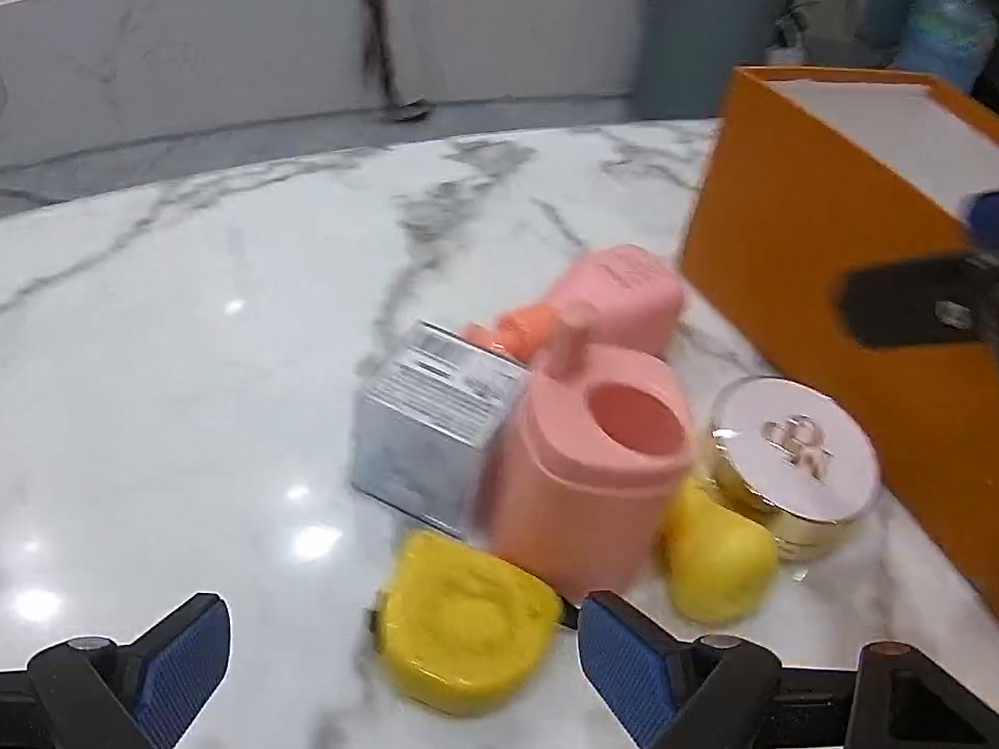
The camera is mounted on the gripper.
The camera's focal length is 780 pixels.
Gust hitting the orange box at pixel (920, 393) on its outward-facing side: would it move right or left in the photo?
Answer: left
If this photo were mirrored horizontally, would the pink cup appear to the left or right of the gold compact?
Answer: right
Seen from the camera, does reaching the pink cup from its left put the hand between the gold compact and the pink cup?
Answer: no
